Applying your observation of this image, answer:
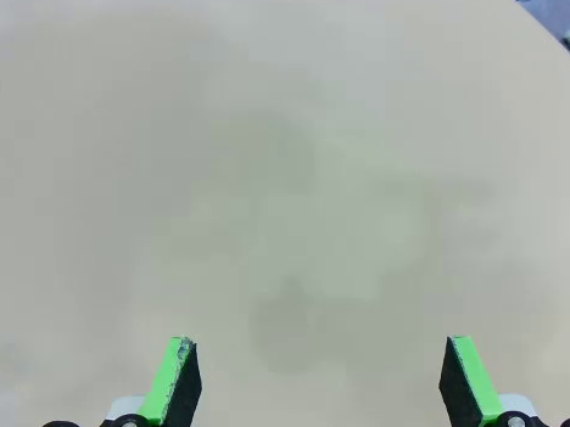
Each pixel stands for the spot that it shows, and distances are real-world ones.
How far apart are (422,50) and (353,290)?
0.572 feet

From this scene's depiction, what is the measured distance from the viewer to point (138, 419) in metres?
0.10

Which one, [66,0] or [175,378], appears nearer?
[175,378]

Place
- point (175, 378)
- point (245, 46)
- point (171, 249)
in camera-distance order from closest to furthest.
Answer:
point (175, 378)
point (171, 249)
point (245, 46)

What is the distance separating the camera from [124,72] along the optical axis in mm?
261

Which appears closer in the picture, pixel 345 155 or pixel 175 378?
pixel 175 378

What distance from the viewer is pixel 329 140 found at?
27.0cm

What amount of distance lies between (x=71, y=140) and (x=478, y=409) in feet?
0.85

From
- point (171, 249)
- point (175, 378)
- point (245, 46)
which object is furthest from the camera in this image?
point (245, 46)

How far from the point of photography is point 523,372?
0.864ft

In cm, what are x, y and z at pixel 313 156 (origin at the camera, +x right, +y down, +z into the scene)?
(1.7, -3.5, 26.7)

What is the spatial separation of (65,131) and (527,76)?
0.34m

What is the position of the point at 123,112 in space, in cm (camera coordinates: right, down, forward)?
(-10.1, -6.3, 25.8)

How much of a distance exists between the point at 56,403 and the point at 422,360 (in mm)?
231

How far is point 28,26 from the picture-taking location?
258 millimetres

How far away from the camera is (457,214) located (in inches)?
10.75

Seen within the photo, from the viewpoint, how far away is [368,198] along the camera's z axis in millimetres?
267

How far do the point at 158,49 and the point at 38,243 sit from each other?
14.5 centimetres

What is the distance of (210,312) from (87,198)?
0.10m

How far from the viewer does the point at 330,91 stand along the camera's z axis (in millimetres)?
274

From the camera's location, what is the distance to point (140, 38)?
10.46 inches

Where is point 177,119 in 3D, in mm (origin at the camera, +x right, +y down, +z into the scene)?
(-66, -58, 261)
